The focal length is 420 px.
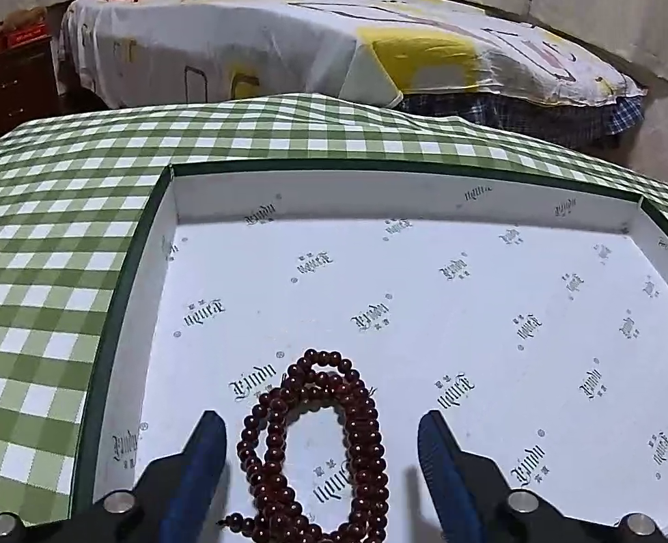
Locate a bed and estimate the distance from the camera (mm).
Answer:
(323,38), 458 mm

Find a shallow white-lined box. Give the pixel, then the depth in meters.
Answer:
[158,231], 0.186 meters

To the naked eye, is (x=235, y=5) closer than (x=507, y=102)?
Yes

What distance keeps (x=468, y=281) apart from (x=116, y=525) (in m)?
0.19

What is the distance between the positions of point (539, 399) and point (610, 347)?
65 mm

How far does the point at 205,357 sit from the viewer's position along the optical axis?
0.16 metres

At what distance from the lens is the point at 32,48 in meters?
1.32

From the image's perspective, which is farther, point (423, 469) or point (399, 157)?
point (399, 157)

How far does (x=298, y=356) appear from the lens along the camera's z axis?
6.42 inches

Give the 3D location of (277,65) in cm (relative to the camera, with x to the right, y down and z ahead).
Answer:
(-7.5, -28.7, 53.2)

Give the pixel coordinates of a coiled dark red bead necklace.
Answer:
(316, 470)

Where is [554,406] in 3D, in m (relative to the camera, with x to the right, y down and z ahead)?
(0.094, 0.054, 0.154)

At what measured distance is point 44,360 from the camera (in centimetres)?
14.8

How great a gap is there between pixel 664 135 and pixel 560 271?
1.61 meters

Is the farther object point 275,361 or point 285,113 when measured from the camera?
point 285,113

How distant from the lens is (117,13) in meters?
1.01

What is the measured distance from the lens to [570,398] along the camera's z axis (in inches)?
6.18

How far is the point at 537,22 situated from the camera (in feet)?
4.53

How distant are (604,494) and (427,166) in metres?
0.19

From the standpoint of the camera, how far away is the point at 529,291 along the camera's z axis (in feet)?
0.68
